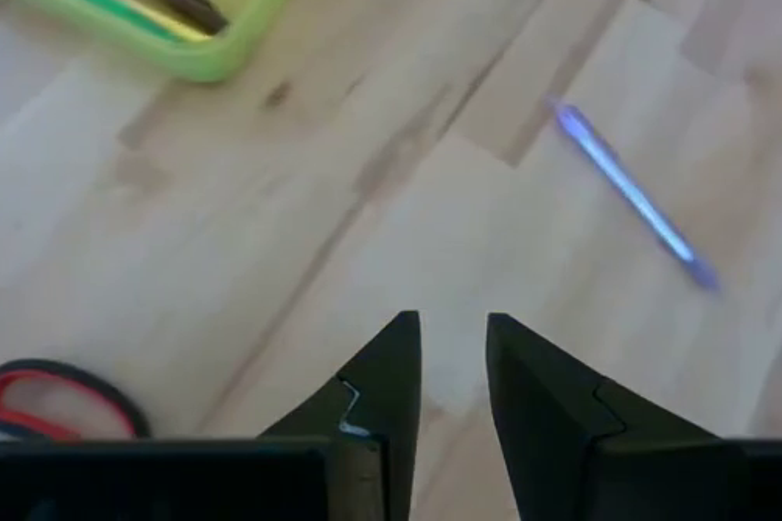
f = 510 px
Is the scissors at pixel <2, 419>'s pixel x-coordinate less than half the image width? Yes
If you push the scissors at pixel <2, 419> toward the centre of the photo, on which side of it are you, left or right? Left
